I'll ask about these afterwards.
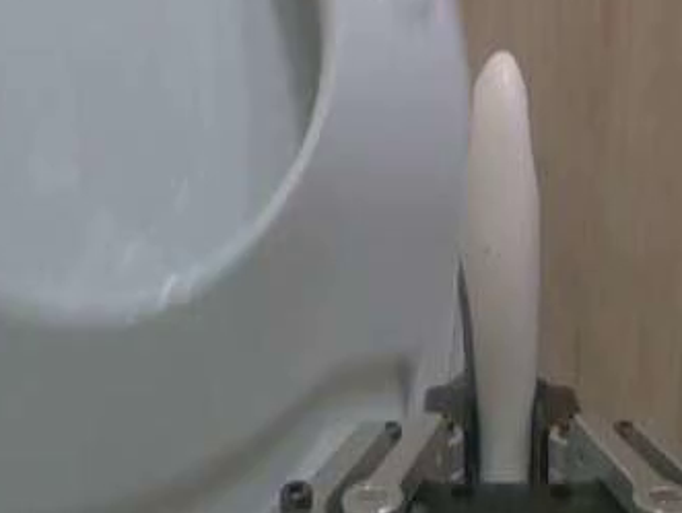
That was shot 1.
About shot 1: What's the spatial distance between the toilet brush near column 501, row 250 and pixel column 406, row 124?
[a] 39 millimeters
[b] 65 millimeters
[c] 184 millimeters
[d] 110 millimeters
[c]
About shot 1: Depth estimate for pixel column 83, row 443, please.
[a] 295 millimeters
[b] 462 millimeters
[a]
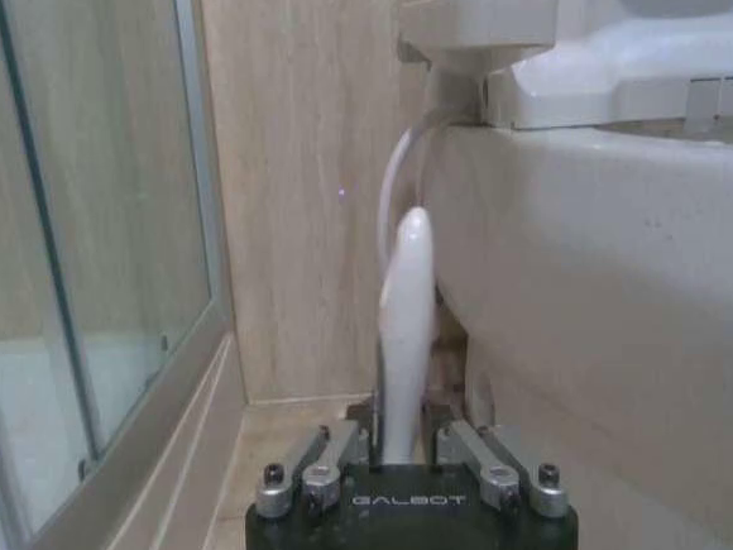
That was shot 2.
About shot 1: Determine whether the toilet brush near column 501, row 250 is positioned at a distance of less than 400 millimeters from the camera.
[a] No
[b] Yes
[b]
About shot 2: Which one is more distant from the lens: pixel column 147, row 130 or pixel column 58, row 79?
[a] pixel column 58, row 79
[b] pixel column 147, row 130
[b]
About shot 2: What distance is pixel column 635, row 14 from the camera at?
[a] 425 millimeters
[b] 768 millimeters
[a]
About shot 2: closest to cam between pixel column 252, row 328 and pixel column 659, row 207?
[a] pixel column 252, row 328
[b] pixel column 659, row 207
[b]
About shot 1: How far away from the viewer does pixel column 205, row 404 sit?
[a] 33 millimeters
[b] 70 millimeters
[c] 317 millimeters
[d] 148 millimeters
[c]
